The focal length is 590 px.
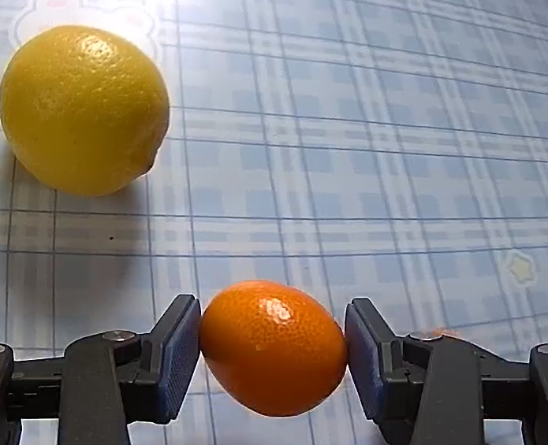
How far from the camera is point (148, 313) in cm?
19.8

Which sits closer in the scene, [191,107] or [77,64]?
[77,64]

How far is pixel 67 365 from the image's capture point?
0.091m

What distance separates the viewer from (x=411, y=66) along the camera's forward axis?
11.83 inches

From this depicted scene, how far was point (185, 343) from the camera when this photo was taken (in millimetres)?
124

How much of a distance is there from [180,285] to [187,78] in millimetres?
94

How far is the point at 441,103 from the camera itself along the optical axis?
0.295 metres

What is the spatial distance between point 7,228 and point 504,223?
8.66 inches

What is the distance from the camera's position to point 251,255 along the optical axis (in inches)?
8.72

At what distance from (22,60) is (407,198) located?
170 millimetres

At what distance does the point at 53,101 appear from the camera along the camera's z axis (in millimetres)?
168

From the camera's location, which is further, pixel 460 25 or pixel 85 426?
pixel 460 25

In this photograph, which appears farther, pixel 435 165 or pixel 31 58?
pixel 435 165

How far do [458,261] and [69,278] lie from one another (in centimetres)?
16.2

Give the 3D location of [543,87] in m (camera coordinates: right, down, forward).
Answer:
(0.169, -0.082, 0.335)

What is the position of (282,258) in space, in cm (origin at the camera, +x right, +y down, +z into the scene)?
(0.3, 1.4, 22.5)

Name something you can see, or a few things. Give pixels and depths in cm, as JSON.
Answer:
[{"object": "lemon", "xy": [83, 110], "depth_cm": 16.9}, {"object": "small orange kumquat-like fruit", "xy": [274, 346], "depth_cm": 13.0}, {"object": "checked tablecloth", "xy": [361, 110], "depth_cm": 27.3}]

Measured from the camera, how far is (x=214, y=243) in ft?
0.716
